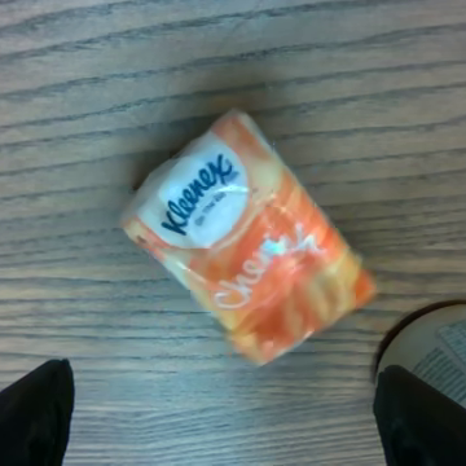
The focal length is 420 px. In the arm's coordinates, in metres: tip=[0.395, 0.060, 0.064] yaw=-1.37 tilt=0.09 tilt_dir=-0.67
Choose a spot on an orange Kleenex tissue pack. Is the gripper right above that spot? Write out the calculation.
Orange Kleenex tissue pack: at (251, 238)
Where the gripper would land: (218, 292)
Gap right in the picture ≈ 0.011 m
Gap up in the picture ≈ 0.018 m
Picture right, in the arm's axes = (cos(yaw), sin(yaw)) = (cos(-1.37), sin(-1.37)) = (0.199, -0.980)
Picture up, in the arm's axes = (-sin(yaw), cos(yaw)) = (0.980, 0.199)
Move = gap right × picture right + gap up × picture up = 0.011 × (0.199, -0.980) + 0.018 × (0.980, 0.199) = (0.020, -0.007) m
Target = tip + move = (0.395, 0.060) + (0.020, -0.007) = (0.415, 0.053) m
Length of the move = √(0.020² + (-0.007)²) = 0.021 m
Lined up (within 0.02 m)? 0.021 ≥ 0.02, so no
